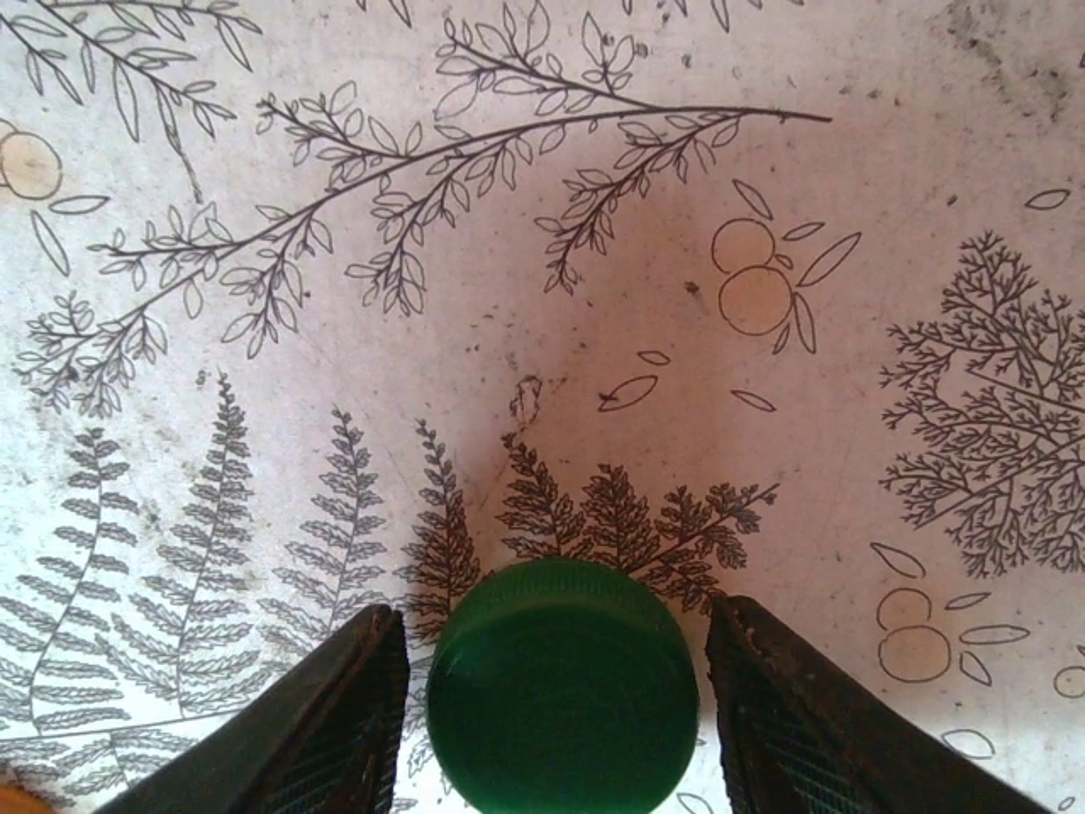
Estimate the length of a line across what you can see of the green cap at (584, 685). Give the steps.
Actual size ~ 3.7 cm
Edges: (428, 685), (695, 685)
Size in the image = 695 - 428 = 267 px
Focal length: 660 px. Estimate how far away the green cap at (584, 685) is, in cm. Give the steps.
Distance from the camera = focal length * actual size / size in the image = 660 * 3.7 / 267 = 9.1 cm
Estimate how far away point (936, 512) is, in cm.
9.6
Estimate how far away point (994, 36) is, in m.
0.09
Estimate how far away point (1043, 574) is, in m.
0.10
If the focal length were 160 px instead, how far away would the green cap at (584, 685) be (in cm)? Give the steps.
Distance from the camera = focal length * actual size / size in the image = 160 * 3.7 / 267 = 2.2 cm
